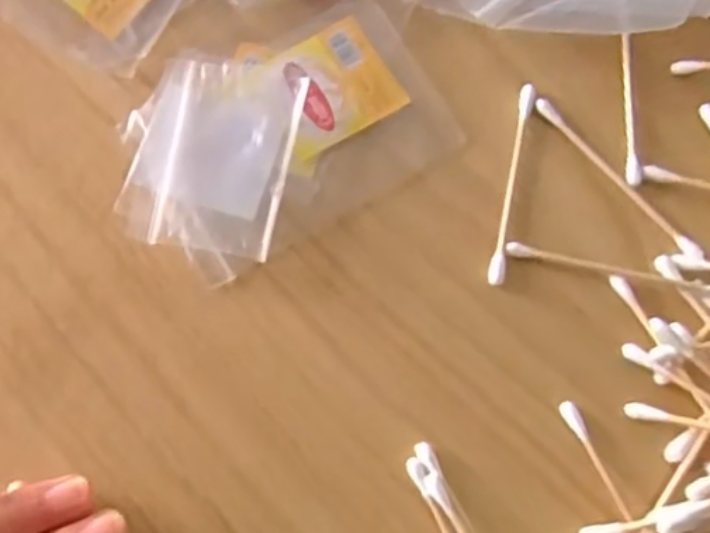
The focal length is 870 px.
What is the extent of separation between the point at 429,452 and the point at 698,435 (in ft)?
0.257

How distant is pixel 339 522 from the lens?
26.2 centimetres

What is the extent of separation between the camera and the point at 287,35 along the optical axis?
0.985 feet

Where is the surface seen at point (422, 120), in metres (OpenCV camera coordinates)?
(0.022, -0.050, 0.297)

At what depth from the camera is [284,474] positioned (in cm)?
26.4

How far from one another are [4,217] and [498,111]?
17.0 cm

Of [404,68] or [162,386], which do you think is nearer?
[162,386]

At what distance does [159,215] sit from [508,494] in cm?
13.5

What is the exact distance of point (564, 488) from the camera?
268 millimetres

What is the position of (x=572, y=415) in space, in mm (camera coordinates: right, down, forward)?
(64, 44, 274)

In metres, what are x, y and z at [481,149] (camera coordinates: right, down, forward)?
(0.042, -0.040, 0.297)

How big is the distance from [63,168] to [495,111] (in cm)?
14.7

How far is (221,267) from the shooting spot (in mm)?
274

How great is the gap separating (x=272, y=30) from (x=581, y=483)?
0.578ft

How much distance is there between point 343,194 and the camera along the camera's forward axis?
0.948 feet

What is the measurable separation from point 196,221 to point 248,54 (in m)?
0.064

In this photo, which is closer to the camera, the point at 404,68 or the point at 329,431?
the point at 329,431

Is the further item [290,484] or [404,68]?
[404,68]

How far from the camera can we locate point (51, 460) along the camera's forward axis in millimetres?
256

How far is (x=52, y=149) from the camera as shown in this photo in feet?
0.932

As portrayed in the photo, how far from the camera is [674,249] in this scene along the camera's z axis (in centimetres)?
29.1
